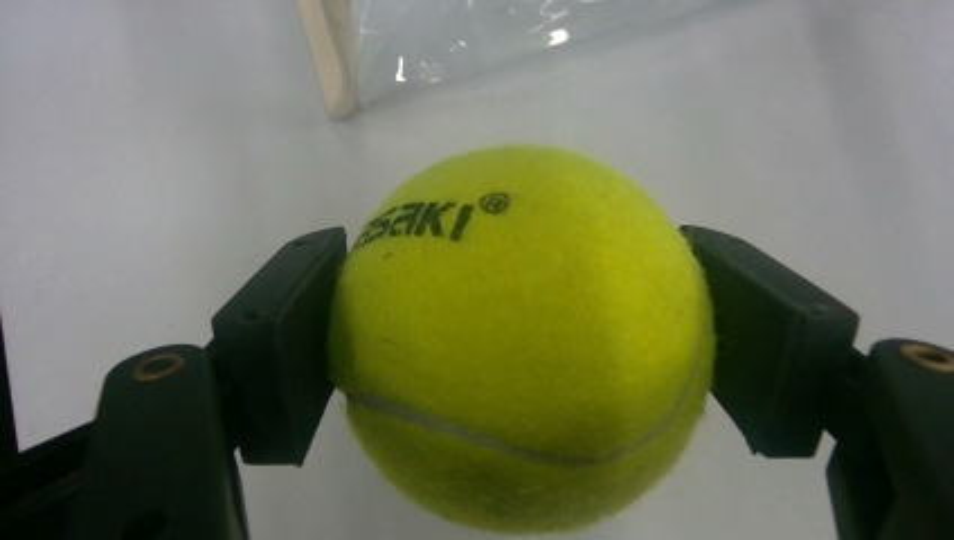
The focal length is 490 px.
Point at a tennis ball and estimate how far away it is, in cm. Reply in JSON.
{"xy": [520, 340], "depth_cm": 6.7}
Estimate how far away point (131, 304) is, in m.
0.192
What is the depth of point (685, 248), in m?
0.080
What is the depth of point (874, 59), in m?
0.183
